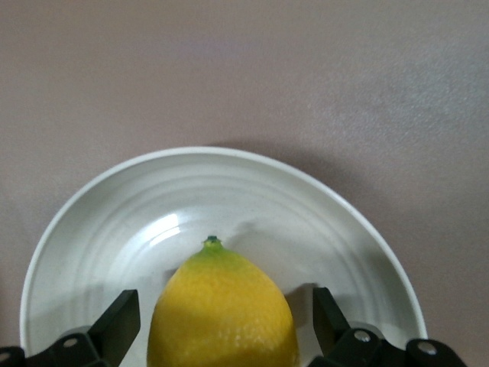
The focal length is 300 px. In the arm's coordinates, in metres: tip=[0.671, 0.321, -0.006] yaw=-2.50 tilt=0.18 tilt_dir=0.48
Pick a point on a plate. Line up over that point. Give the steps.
Plate: at (123, 235)
Where the gripper would land: (226, 292)
Gap right in the picture ≈ -0.053 m
Gap up in the picture ≈ 0.034 m
Picture right, in the arm's axes = (cos(yaw), sin(yaw)) = (cos(-2.50), sin(-2.50)) = (-0.801, -0.598)
Picture up, in the arm's axes = (-sin(yaw), cos(yaw)) = (0.598, -0.801)
Move = gap right × picture right + gap up × picture up = -0.053 × (-0.801, -0.598) + 0.034 × (0.598, -0.801) = (0.063, 0.004) m
New position = tip + move = (0.671, 0.321) + (0.063, 0.004) = (0.734, 0.325) m
Length of the move = √(0.063² + 0.004²) = 0.063 m
Lined up to begin with (within 0.02 m)? 0.063 ≥ 0.02, so no
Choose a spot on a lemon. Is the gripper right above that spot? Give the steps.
Lemon: at (221, 313)
Where the gripper would land: (226, 292)
Gap right in the picture ≈ 0.009 m
Gap up in the picture ≈ 0.012 m, ignoring height (the point only appears below the landing spot because of the viewpoint)
Picture right, in the arm's axes = (cos(yaw), sin(yaw)) = (cos(-2.50), sin(-2.50)) = (-0.801, -0.598)
Picture up, in the arm's axes = (-sin(yaw), cos(yaw)) = (0.598, -0.801)
Move = gap right × picture right + gap up × picture up = 0.009 × (-0.801, -0.598) + 0.012 × (0.598, -0.801) = (0.000, -0.015) m
New position = tip + move = (0.671, 0.321) + (0.000, -0.015) = (0.671, 0.306) m
Length of the move = √(0.000² + (-0.015)²) = 0.015 m
Lined up (within 0.02 m)? 0.015 < 0.02, so yes
